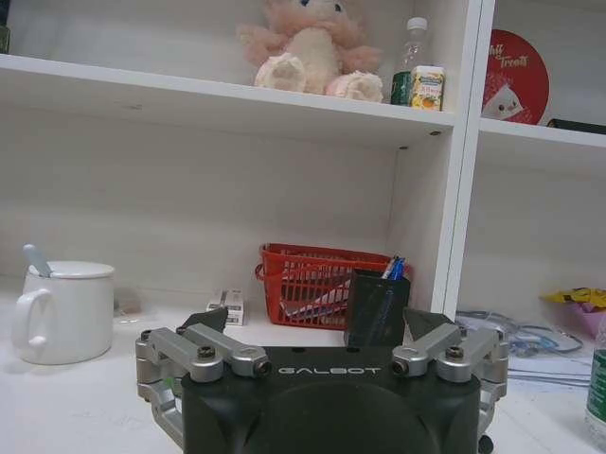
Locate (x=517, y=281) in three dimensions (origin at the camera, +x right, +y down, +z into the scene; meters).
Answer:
(0.475, 0.111, 0.800)

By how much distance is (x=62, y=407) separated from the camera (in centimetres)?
31.1

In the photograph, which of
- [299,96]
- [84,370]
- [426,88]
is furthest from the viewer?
[426,88]

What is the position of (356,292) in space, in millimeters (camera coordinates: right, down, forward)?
(76, 82, 488)

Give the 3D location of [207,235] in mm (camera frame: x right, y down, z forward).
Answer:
(-180, 11, 737)

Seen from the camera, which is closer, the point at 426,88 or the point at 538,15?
the point at 426,88

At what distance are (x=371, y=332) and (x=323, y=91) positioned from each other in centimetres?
38.2

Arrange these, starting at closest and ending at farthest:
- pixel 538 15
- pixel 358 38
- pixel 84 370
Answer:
1. pixel 84 370
2. pixel 358 38
3. pixel 538 15

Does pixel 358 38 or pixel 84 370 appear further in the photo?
pixel 358 38

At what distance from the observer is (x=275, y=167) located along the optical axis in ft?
2.42

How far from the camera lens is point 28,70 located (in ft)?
1.55

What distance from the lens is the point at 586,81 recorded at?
77.9 cm

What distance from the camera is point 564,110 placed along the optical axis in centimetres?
78.0

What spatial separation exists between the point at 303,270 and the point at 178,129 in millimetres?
385

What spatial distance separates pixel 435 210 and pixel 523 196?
1.201 feet

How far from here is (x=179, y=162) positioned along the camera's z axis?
2.373ft

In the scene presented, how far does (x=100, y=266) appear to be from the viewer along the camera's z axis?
0.44m

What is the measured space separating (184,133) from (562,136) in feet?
2.09

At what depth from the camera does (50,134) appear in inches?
27.73

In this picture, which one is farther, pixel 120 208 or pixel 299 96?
pixel 120 208

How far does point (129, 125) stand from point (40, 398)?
1.762 ft

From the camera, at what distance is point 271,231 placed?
2.446 feet

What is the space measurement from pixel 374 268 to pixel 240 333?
227 mm
